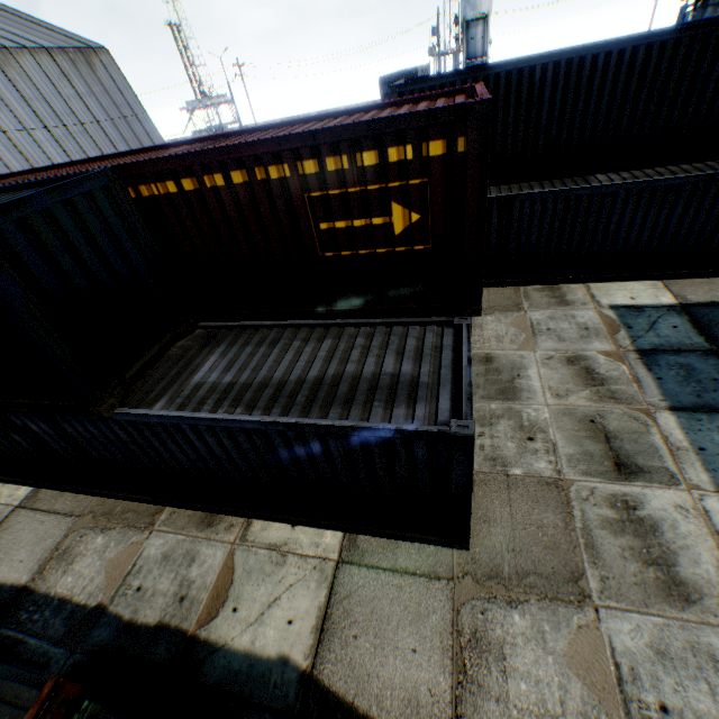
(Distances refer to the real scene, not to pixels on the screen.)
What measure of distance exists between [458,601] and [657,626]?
2625mm

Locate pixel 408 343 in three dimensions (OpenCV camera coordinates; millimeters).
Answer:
(814, -271, 5988)

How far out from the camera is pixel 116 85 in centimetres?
2977

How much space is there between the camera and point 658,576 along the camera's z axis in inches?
210

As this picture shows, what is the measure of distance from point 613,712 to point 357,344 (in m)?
5.82

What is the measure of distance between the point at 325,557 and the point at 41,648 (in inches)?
193

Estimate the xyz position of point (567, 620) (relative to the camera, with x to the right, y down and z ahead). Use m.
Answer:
(2.97, 3.72, 5.12)

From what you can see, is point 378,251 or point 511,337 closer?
point 378,251

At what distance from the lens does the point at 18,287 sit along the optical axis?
14.6 feet

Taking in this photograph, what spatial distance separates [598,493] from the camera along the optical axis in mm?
6426

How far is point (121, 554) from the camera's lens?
706 cm

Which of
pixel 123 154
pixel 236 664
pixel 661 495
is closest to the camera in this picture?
pixel 236 664

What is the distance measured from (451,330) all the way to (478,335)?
4.86m

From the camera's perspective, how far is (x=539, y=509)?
6.39 m

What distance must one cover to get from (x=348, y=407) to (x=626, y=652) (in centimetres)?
490

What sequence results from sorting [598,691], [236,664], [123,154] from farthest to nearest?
[123,154], [236,664], [598,691]

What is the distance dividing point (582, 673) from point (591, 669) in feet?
0.45

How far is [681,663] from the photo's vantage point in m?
4.61

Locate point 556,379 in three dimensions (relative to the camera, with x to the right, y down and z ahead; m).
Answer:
(4.77, 0.48, 8.70)

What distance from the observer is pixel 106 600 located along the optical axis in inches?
253

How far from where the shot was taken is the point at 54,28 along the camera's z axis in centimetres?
2905

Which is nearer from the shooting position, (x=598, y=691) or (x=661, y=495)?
(x=598, y=691)
